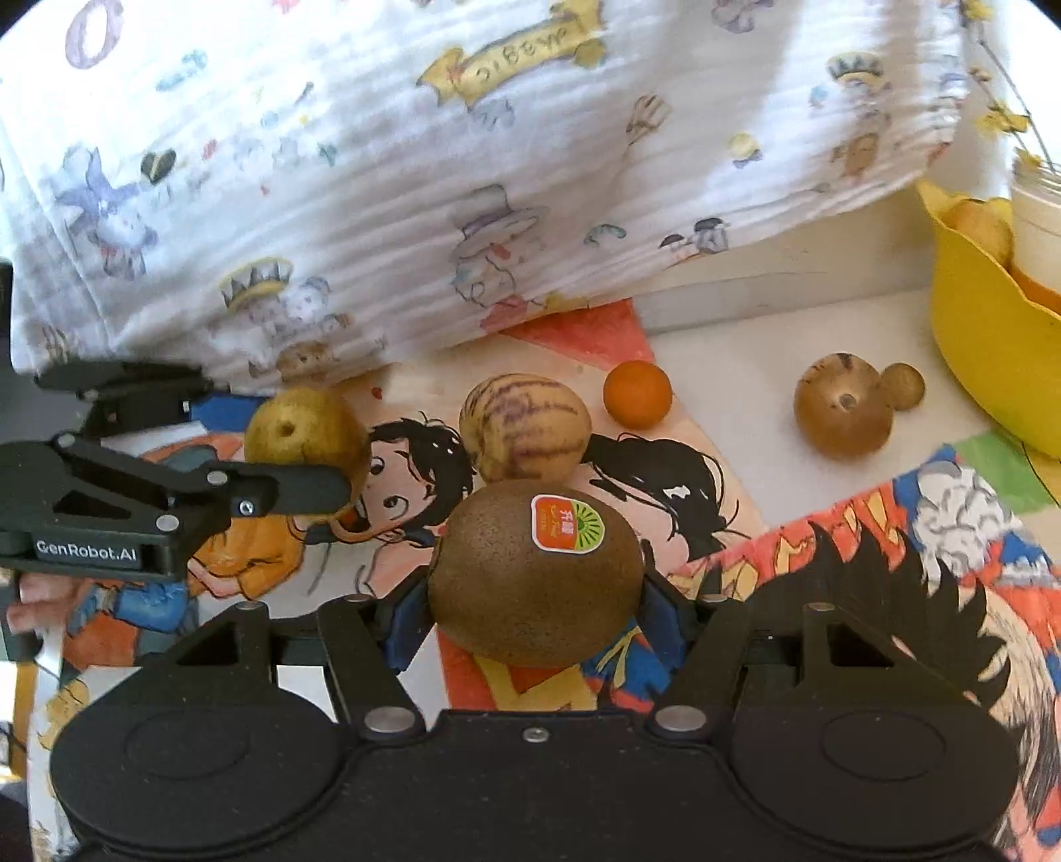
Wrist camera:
If pixel size alone were used to judge real size, would that method overestimate or underestimate the striped melon-like fruit at (524, 428) relative to the brown kiwi?
A) overestimate
B) underestimate
B) underestimate
If the brown round fruit at (843, 415) and the brown kiwi were towed in a line straight toward the camera, would the brown kiwi be in front?
A) yes
B) no
A) yes
Of the two ends of the x-interval covering the small orange at (637, 393) and the brown round fruit at (843, 415), which, left or right, is set by the small orange at (637, 393)?
A) right
B) left
B) left
Poking the brown round fruit at (843, 415) so it moves away from the image's vertical centre line: left or right side?
A) left
B) right
A) left
With y measured upward from the image's bottom edge, which of the brown kiwi or the small orange at (637, 393) comes first when sorting by y ascending?
A) the small orange
B) the brown kiwi
B) the brown kiwi
